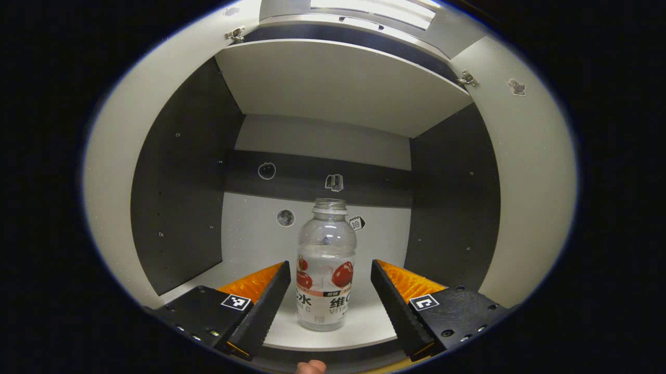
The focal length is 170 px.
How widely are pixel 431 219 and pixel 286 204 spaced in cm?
32.1

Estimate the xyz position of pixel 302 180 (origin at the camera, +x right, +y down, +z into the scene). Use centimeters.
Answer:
(-6.5, -2.2, 35.2)

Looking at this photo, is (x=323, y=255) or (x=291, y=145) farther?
(x=291, y=145)

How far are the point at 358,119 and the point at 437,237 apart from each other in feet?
1.15

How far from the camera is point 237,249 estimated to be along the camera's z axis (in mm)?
319

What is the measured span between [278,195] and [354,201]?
0.17m

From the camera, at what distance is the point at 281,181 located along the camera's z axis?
1.133 feet

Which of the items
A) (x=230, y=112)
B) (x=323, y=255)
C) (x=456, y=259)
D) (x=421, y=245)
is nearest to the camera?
(x=323, y=255)

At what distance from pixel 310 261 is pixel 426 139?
15.69 inches

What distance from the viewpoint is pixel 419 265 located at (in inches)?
12.70

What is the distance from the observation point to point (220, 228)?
311 mm

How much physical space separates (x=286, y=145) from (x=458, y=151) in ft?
1.21

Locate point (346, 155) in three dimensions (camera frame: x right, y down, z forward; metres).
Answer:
(0.031, -0.091, 0.375)

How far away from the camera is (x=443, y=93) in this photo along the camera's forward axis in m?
0.20

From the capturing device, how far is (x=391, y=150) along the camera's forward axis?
0.40 m

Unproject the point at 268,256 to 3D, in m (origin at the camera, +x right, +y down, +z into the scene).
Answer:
(-0.145, 0.172, 0.331)

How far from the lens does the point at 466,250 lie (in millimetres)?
203

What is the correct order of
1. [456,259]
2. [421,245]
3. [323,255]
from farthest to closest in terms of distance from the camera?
[421,245], [456,259], [323,255]

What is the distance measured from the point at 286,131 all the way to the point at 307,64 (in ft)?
0.63

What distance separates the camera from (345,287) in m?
0.14

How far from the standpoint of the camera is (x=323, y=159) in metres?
0.36

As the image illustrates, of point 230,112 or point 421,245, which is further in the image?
point 421,245

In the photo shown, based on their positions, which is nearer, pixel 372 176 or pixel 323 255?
pixel 323 255
